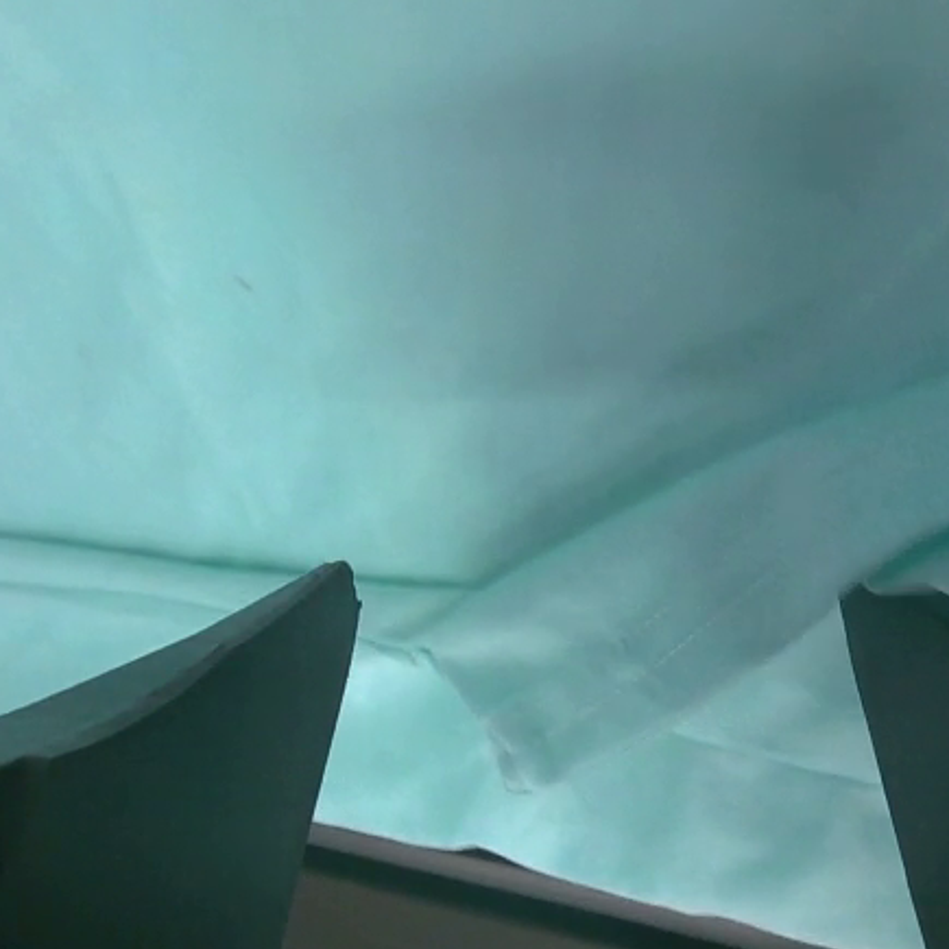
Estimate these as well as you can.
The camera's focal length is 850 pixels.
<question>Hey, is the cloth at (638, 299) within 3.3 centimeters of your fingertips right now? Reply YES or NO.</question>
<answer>NO</answer>
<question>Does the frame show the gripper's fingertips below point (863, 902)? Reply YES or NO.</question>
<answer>NO</answer>
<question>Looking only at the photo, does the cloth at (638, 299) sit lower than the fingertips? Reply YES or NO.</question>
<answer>NO</answer>
